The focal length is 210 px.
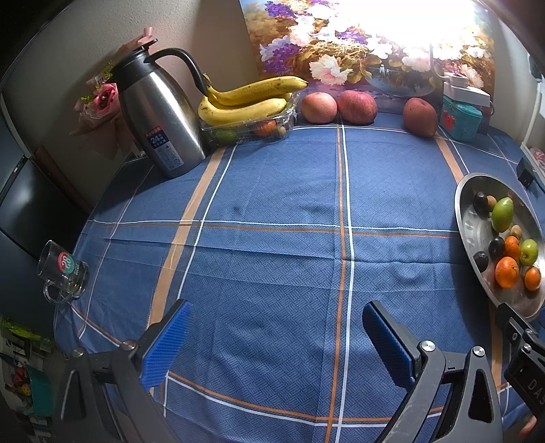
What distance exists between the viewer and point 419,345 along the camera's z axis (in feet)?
0.210

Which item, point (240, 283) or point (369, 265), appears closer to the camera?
point (369, 265)

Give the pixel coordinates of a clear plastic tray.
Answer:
(248,127)

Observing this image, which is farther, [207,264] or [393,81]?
[393,81]

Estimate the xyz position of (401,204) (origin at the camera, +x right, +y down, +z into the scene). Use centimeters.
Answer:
(16.6, -4.6, 23.7)

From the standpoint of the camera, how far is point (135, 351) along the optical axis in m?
0.061

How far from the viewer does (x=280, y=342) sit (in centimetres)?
19.1

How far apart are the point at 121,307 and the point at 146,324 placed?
6.8 centimetres

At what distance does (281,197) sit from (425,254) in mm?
201

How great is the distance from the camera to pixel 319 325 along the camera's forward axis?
0.630ft

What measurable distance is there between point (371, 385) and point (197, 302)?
0.698ft

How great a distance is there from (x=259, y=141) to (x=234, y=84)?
0.181 meters

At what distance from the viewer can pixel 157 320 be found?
0.227m

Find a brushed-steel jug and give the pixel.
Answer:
(160,119)

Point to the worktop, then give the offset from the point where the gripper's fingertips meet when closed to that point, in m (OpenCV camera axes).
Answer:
(272, 211), offset (-0.004, -0.072, 0.144)

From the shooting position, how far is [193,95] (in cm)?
42.3

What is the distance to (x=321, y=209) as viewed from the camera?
259 mm

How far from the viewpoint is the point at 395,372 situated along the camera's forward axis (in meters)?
0.066

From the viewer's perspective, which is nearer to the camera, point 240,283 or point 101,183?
point 240,283

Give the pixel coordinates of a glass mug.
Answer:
(63,272)

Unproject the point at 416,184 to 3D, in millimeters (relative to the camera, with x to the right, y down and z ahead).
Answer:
(205, -81, 247)
